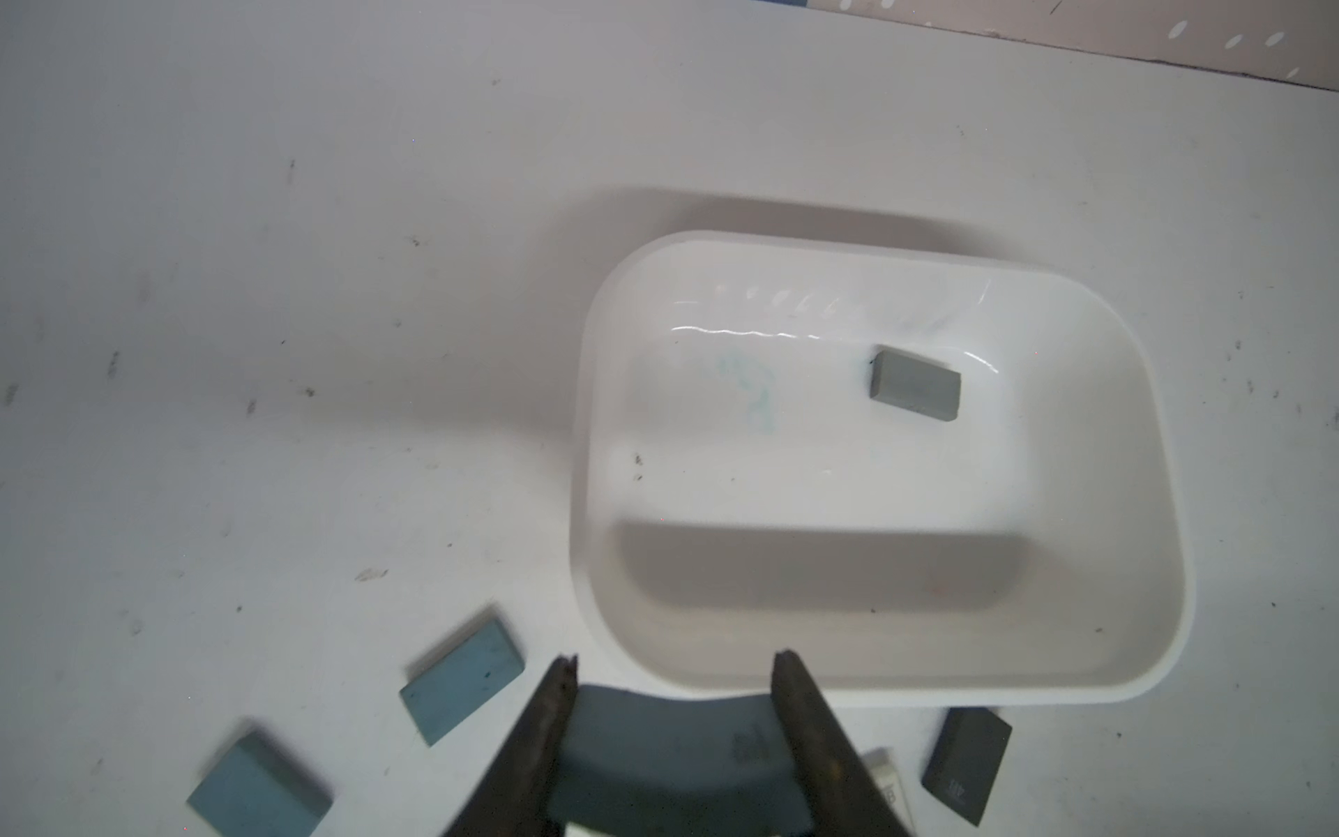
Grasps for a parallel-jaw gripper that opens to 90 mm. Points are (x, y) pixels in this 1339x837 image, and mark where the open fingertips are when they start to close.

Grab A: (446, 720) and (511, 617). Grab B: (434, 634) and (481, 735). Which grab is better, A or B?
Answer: B

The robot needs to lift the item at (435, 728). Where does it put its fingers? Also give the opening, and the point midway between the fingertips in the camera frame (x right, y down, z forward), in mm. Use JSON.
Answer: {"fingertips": [[439, 626], [496, 727]], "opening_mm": 47, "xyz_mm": [-86, 108, 203]}

